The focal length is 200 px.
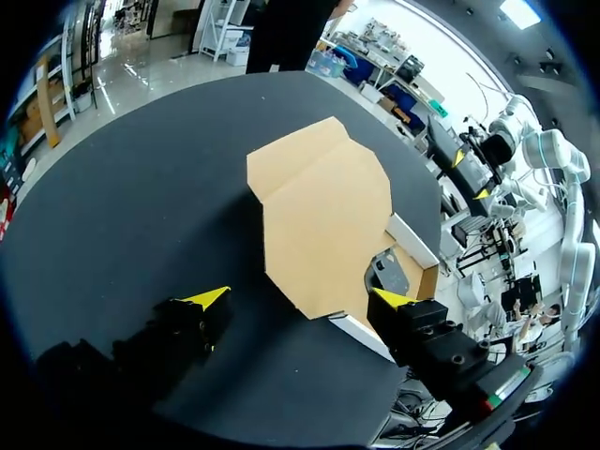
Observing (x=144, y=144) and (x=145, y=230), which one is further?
(x=144, y=144)

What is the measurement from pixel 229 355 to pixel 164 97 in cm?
46.8

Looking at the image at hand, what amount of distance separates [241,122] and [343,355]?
40.2 centimetres

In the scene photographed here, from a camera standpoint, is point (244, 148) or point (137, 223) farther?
point (244, 148)

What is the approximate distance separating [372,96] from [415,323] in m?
4.20

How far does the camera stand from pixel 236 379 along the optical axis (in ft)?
0.47

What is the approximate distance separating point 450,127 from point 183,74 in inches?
190.09

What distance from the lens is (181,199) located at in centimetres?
21.3

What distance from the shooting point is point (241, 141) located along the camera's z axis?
0.30m

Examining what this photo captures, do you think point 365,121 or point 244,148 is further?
point 365,121

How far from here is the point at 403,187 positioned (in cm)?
43.5

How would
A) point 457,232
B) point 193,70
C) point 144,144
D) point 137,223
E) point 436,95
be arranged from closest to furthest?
point 137,223, point 144,144, point 457,232, point 193,70, point 436,95

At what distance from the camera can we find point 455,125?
302.9cm

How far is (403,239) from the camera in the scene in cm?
31.7

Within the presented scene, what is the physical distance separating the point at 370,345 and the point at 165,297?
0.25 m

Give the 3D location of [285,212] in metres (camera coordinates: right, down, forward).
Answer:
(-0.014, -0.007, 0.166)

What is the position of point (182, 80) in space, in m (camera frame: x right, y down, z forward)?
(-1.319, -1.552, 1.475)

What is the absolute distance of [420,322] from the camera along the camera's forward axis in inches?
2.38

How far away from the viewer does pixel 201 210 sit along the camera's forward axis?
218mm

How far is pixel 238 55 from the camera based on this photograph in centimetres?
189.6

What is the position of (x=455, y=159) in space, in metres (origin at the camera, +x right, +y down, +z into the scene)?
(0.325, -0.128, 0.312)

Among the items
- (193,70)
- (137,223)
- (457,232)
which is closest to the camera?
(137,223)

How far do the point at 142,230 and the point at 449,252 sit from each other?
213.9 cm
